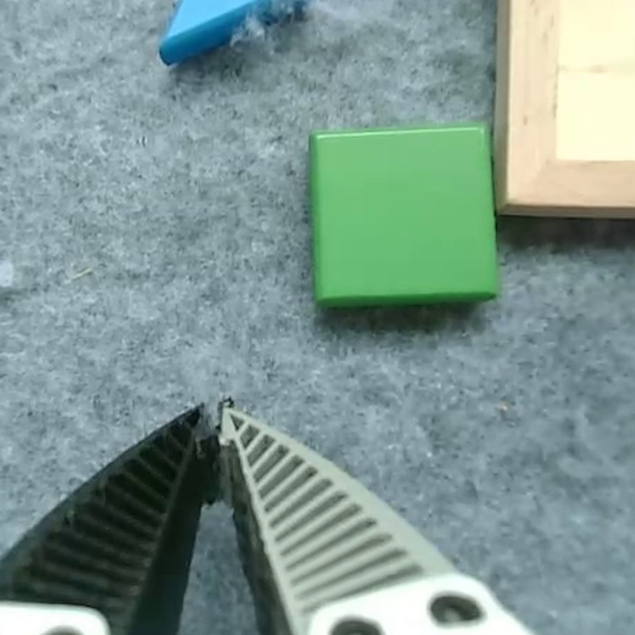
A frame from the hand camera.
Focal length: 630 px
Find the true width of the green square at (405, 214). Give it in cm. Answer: Looks like 3.5 cm.
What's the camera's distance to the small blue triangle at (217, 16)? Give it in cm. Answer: Estimated at 13.0 cm.
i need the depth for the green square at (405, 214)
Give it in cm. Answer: Around 12.4 cm.
